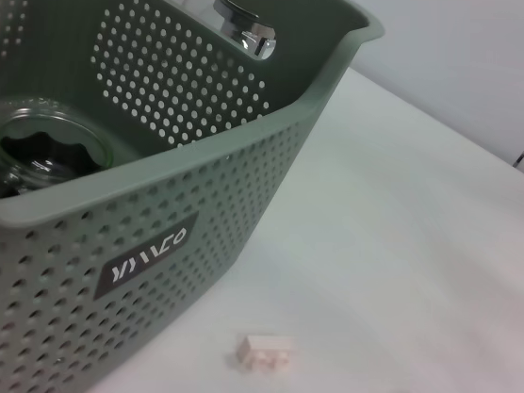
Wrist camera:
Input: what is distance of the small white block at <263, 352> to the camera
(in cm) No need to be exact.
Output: 34 cm
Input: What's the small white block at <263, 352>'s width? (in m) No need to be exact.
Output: 0.02 m
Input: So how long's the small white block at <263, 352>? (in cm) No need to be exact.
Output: 3 cm
